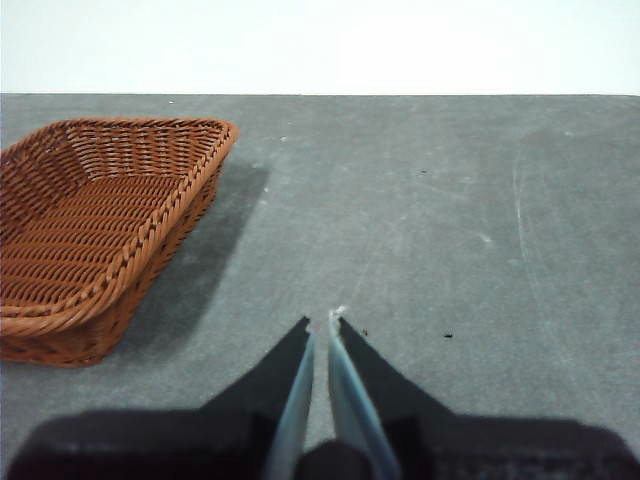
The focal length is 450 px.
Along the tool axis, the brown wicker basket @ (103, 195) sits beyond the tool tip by 305 millimeters.
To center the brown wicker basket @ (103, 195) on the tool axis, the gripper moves 214 millimeters left and 46 millimeters down.
